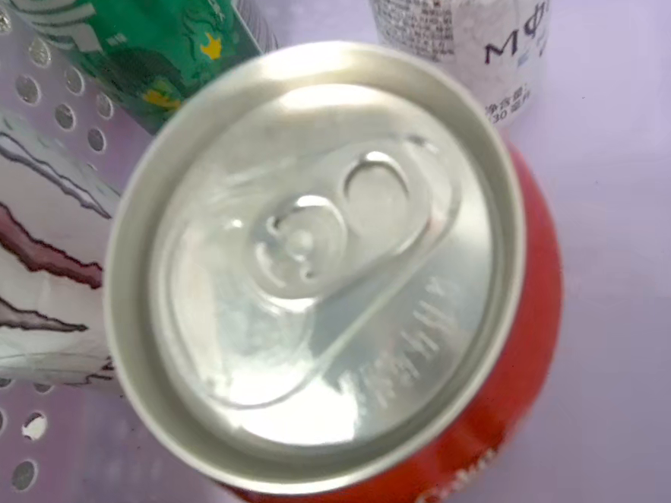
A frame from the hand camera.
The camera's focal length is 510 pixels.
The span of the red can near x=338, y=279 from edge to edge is 6.3 cm.
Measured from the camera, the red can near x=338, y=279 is 6.4 cm away.
